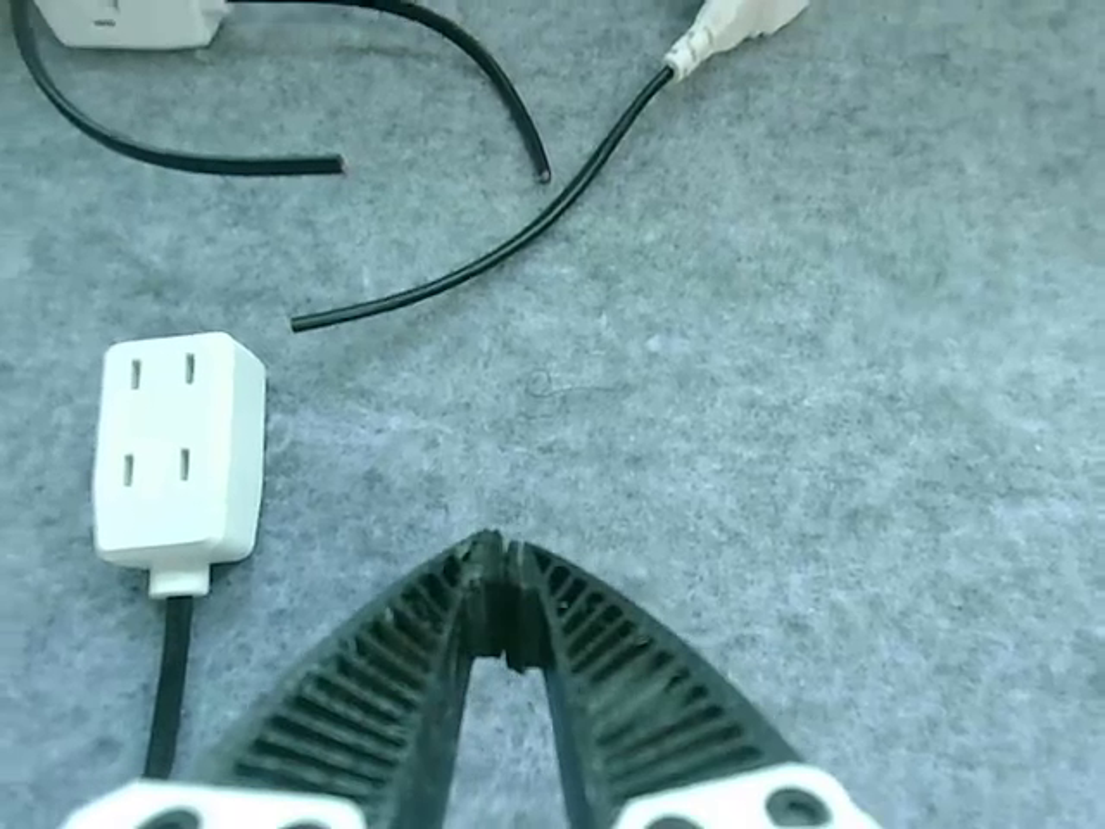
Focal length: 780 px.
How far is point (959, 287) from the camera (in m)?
0.20
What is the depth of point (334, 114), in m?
0.23
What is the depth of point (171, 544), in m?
0.16
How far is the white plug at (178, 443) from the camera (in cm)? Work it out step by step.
True size: about 5.5 cm
Edge pixels: (174, 595), (182, 338)
Apparent size = sqrt((182 - 174)^2 + (595 - 338)^2) = 257 px
Distance from the camera = focal length * true size / apparent size = 780 * 5.5 / 257 = 16.7 cm
